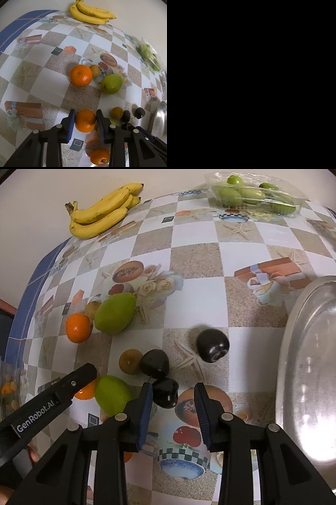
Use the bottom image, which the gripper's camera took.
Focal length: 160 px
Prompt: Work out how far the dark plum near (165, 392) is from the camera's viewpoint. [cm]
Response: I'd say 12.5 centimetres.

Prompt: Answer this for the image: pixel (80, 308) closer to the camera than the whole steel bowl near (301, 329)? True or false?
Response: false

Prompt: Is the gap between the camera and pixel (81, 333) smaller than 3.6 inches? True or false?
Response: false

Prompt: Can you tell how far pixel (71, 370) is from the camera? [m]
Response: Its depth is about 0.196 metres.

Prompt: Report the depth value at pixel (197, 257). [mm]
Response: 182 millimetres or so.

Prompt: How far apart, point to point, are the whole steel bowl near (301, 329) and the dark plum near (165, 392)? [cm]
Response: Looks like 13.7 centimetres.

